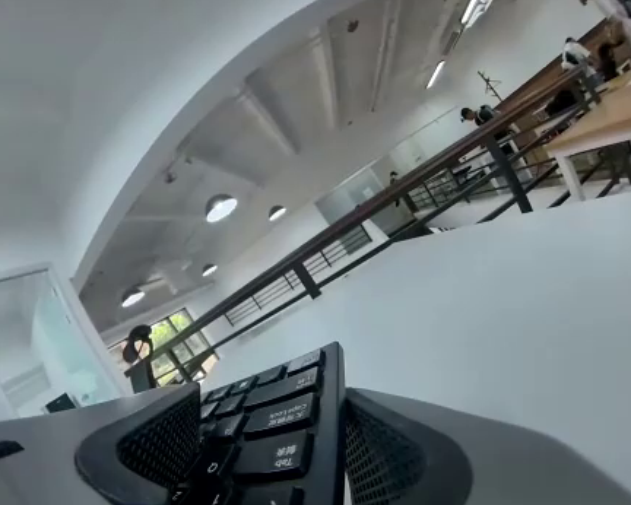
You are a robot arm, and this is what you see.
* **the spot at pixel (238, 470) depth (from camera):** 51 mm
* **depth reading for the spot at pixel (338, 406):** 74 mm
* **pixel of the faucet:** can't see any faucet
